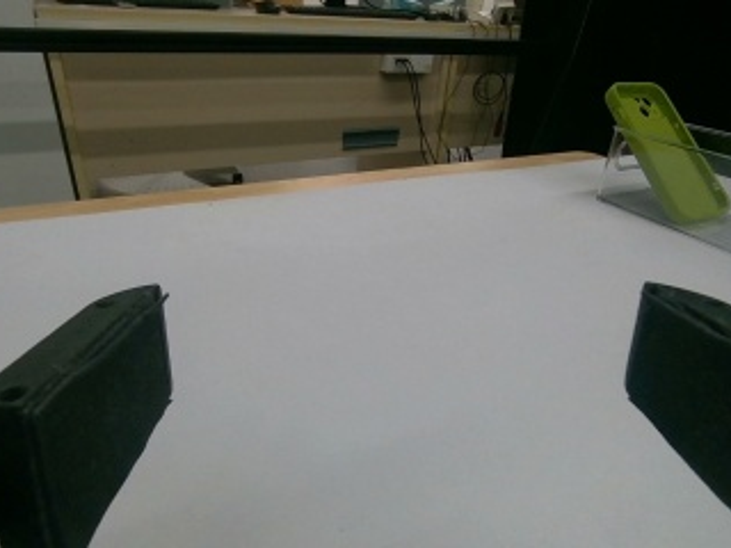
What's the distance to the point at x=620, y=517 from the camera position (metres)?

0.189 m

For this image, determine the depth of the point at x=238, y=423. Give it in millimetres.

216 mm

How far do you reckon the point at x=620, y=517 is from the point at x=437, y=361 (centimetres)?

10.5 cm

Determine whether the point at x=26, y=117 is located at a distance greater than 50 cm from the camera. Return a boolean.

True

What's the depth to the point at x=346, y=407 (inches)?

9.1 in

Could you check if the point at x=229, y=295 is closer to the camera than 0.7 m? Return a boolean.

True

